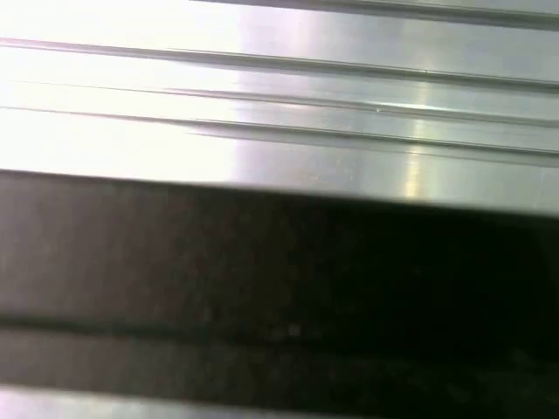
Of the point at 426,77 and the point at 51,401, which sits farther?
the point at 426,77

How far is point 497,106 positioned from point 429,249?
9.1 cm

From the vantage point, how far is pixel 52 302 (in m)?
0.169

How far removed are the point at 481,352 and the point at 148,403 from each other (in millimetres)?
162

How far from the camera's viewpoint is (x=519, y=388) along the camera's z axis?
0.164 meters

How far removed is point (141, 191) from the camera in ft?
0.586

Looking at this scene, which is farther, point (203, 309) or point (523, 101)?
point (523, 101)

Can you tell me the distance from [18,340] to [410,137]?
0.227m

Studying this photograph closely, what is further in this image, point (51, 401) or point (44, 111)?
point (44, 111)

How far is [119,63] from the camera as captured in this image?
19.1 centimetres

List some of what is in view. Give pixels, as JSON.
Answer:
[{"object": "dark band", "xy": [279, 279]}]

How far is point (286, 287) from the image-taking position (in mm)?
169

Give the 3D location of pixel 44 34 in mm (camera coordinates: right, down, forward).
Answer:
(-131, -101, 192)

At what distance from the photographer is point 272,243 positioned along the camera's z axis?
6.79 inches

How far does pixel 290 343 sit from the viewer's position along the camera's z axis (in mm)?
166

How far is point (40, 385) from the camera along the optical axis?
0.546 ft

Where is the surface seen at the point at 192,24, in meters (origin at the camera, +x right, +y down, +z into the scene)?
(-0.048, -0.107, 0.192)

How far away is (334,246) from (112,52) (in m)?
0.162
